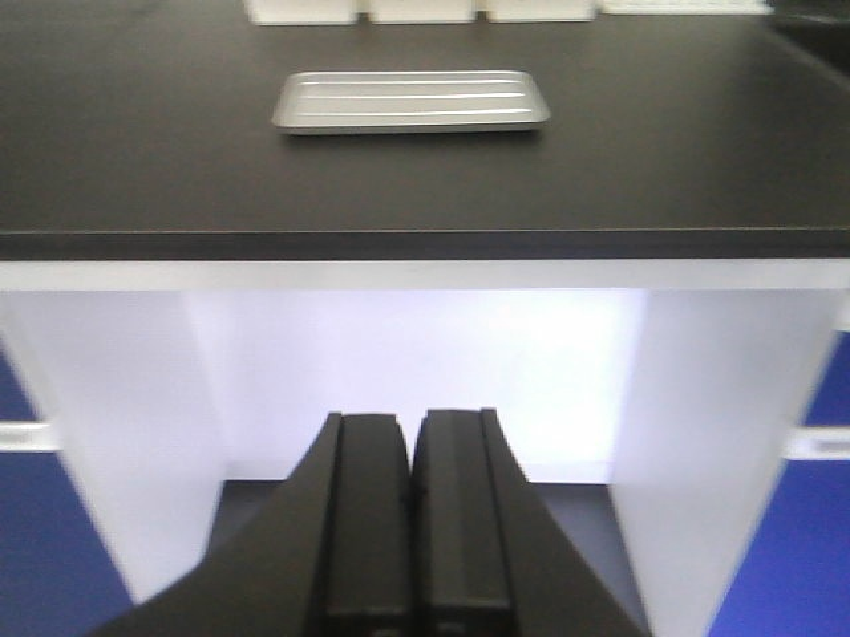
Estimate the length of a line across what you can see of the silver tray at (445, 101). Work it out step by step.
True span ≈ 24.7 cm
Endpoints: (278, 103), (543, 101)
Span in pixels = √((543 - 278)² + (103 - 101)²) = 265 px
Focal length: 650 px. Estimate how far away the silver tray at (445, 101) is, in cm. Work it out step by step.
Depth = focal length · true span / span in pixels = 650 · 24.7 / 265 = 60.6 cm
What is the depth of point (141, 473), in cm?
73.2
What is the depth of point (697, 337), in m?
0.720
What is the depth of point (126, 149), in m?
0.533
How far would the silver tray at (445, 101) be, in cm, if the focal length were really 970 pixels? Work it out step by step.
Depth = focal length · true span / span in pixels = 970 · 24.7 / 265 = 90.4 cm
